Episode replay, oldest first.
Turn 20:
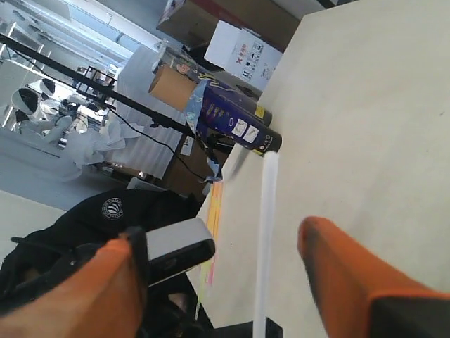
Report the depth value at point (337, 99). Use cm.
around 62.0 centimeters
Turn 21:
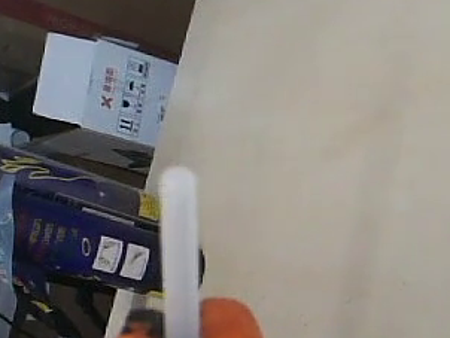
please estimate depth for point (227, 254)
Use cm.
around 69.0 centimeters
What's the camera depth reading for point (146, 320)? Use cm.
around 11.0 centimeters
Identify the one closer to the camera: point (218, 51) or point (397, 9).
point (397, 9)
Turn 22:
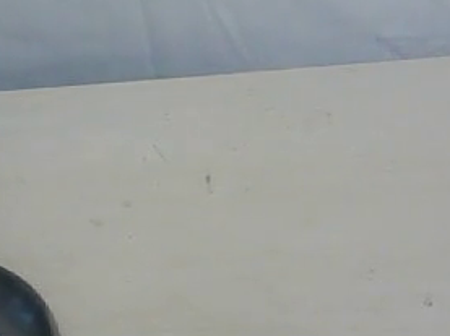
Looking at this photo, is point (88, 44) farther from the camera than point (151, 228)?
yep
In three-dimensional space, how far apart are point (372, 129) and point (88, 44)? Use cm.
around 29.1 centimeters
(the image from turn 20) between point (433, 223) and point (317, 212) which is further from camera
point (317, 212)
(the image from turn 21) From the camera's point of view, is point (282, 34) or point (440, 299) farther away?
point (282, 34)
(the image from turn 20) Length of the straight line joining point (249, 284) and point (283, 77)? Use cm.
around 48.3 centimeters
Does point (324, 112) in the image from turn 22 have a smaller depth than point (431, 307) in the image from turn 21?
nope
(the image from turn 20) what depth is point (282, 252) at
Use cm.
around 55.7 centimeters
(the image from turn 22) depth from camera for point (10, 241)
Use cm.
around 49.0 centimeters
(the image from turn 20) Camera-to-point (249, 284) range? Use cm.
around 58.9 centimeters
